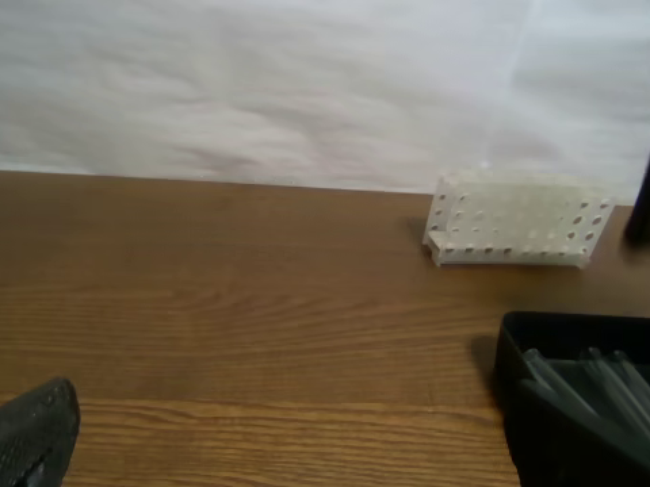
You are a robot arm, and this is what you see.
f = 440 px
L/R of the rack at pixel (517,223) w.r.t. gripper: Right
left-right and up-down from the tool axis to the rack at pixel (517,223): 0.229 m right; 0.108 m down
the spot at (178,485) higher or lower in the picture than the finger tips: Lower
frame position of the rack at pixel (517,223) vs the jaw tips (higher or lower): Higher
